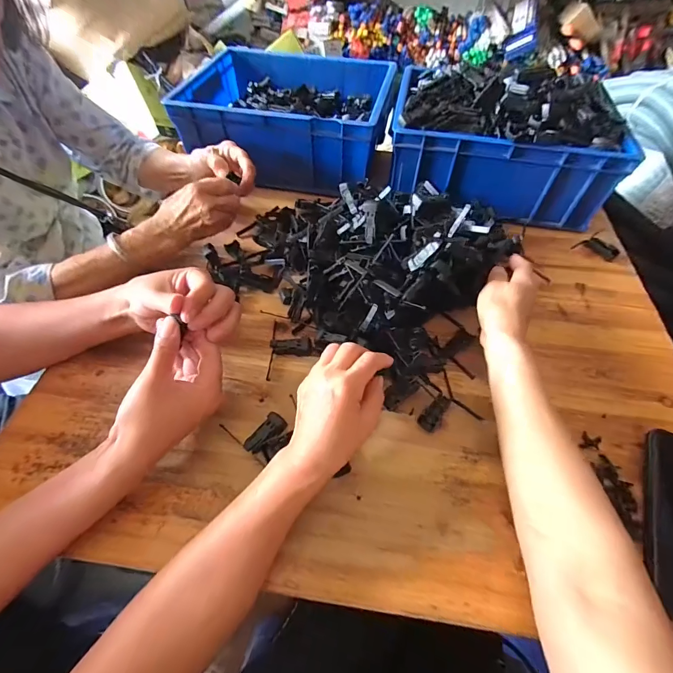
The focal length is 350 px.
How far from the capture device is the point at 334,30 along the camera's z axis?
5.028 feet

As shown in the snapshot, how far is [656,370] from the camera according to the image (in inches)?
16.61

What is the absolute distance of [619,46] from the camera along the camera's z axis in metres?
1.427

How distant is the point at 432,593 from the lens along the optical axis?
0.289 m

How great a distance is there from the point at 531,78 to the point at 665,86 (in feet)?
1.378

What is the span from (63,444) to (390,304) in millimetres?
376

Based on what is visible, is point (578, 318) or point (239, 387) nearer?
point (239, 387)

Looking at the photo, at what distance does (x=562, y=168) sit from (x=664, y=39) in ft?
5.439

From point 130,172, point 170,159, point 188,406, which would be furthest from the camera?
point 130,172

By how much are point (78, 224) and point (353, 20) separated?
147.9 cm

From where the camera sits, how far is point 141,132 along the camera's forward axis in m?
1.329

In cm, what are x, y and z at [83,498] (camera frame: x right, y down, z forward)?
(-19.6, 12.5, 27.3)

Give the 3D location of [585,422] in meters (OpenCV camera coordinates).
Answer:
(0.272, 0.094, 0.384)

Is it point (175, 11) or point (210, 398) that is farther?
point (175, 11)

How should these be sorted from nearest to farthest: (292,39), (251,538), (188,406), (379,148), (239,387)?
1. (251,538)
2. (188,406)
3. (239,387)
4. (379,148)
5. (292,39)

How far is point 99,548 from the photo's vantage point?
0.313 meters

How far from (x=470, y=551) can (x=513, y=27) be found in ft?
6.025

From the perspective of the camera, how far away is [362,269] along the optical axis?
39.7cm

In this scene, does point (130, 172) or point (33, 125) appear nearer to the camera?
point (33, 125)

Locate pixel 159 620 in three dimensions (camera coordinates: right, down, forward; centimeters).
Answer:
(-12.2, 19.6, 24.2)

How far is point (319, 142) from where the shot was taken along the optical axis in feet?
1.810

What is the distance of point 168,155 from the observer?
59.4 centimetres

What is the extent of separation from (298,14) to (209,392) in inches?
74.78
